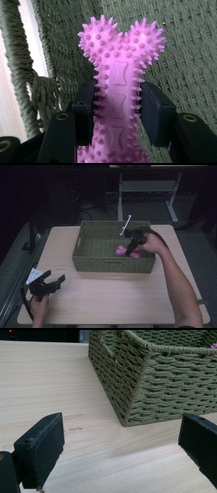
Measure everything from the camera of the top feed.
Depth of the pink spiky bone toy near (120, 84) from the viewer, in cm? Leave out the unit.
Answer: 8.0
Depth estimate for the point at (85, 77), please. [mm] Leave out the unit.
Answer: 197
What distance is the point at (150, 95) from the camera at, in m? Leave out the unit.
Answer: 0.081
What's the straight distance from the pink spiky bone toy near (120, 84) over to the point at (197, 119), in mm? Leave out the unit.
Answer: 39
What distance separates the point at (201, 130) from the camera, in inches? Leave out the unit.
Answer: 2.3
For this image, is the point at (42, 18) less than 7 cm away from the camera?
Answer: No
